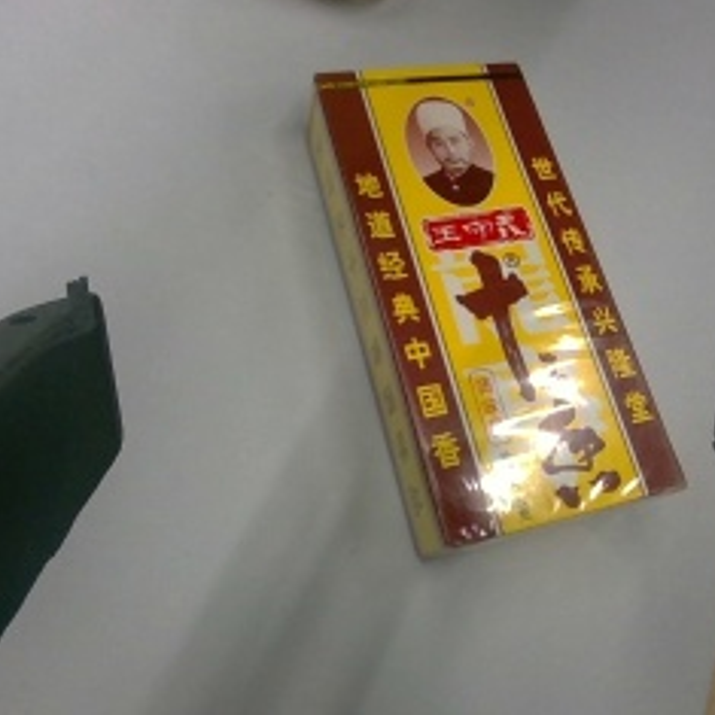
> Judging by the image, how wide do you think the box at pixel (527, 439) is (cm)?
~6.1 centimetres
